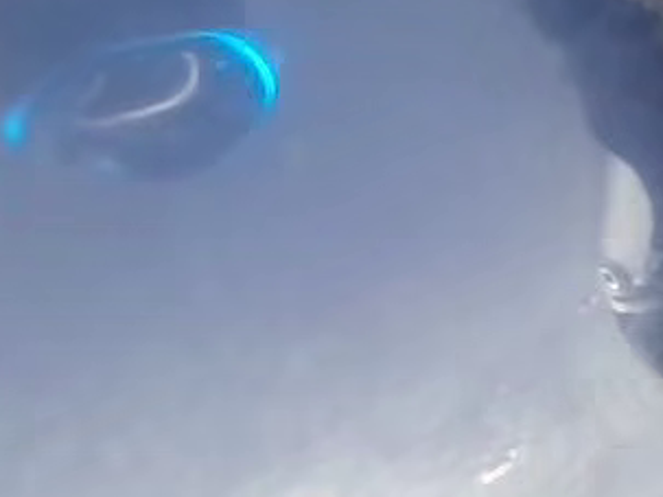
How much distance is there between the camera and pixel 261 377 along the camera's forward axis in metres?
0.097

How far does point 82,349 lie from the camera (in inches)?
3.46

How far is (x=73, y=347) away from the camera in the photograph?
0.287 feet

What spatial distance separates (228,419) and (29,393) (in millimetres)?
24

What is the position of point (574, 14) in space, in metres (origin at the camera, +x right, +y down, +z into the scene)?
(0.036, -0.036, 0.094)

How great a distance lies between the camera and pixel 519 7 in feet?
0.301

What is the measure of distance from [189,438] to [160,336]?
0.015m

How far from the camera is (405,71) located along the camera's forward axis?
89 millimetres

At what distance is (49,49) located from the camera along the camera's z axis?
79 millimetres

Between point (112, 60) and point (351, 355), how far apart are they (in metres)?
0.049

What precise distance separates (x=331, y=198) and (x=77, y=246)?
0.098 ft

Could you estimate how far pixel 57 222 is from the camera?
0.084 metres

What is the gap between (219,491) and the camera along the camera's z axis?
99 millimetres

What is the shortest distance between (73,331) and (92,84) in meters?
0.029

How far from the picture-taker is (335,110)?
87 millimetres

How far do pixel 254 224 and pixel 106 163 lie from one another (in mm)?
18

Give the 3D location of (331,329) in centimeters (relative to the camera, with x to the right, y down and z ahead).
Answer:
(0.0, 1.1, 9.7)

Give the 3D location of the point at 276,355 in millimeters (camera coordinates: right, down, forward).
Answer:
(-7, 15, 96)
